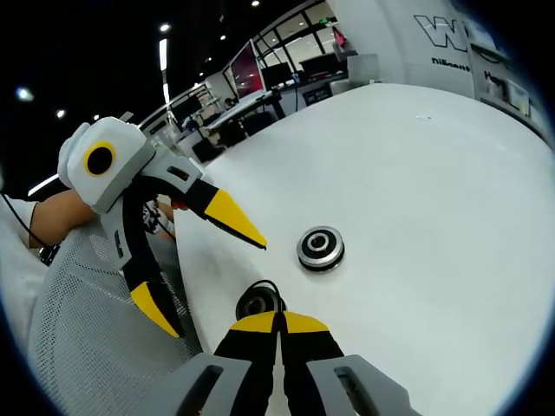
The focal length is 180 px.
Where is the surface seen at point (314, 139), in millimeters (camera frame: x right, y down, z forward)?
(71, -166, 349)

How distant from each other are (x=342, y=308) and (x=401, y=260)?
2.57 inches

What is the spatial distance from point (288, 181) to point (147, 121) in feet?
15.798

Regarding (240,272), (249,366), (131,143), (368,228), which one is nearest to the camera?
(249,366)

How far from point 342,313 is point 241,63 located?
2.809 ft

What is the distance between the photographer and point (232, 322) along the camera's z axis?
0.499ft

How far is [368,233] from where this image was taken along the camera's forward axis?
0.161 metres

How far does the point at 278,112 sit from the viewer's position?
2.251 feet

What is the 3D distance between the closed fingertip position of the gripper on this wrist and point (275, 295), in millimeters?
15

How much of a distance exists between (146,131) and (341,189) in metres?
4.915

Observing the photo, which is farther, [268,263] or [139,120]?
[139,120]

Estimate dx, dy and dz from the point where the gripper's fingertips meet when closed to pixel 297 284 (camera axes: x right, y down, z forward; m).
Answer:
(0.012, -0.004, 0.031)

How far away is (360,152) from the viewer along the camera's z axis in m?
0.253

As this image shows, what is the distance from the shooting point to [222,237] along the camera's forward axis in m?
0.244

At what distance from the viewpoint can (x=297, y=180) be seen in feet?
0.867

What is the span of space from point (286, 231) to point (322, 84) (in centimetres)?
192.9

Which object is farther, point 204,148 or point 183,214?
point 204,148

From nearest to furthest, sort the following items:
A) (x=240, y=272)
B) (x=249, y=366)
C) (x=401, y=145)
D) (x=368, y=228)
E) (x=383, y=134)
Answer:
(x=249, y=366)
(x=368, y=228)
(x=240, y=272)
(x=401, y=145)
(x=383, y=134)

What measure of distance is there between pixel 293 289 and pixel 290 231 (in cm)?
6.8

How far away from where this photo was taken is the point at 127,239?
0.110m

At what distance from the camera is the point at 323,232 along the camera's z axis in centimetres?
16.1

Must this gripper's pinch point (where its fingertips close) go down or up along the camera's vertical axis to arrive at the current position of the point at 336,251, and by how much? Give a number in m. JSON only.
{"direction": "up", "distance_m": 0.035}

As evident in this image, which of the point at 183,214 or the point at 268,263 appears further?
the point at 183,214

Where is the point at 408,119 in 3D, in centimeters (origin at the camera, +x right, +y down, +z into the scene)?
(27.4, -21.4, 27.5)

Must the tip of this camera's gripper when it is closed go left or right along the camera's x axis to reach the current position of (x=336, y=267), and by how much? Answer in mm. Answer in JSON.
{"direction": "right", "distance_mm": 45}

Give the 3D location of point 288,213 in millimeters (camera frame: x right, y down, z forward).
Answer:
(10, -7, 224)

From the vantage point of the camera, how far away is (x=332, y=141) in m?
0.309
